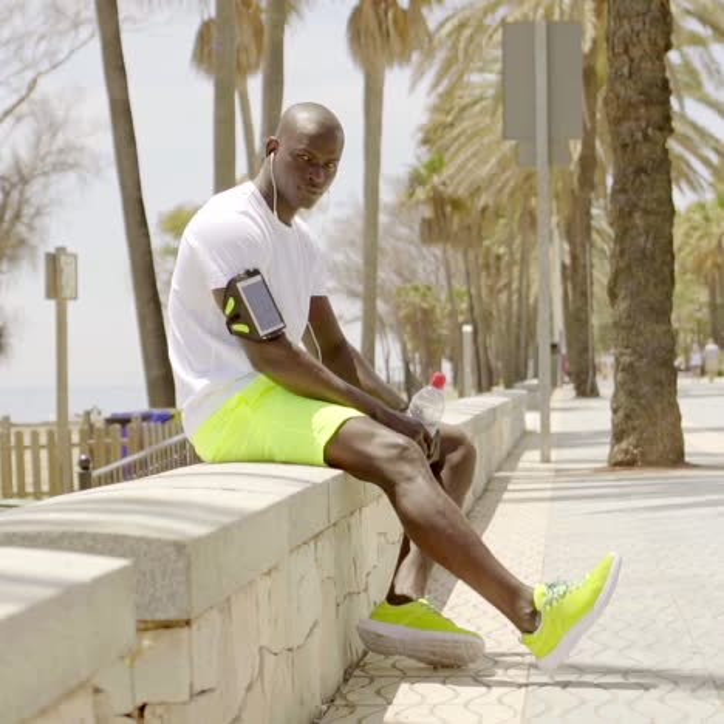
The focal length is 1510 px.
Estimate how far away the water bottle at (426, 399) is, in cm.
493.8
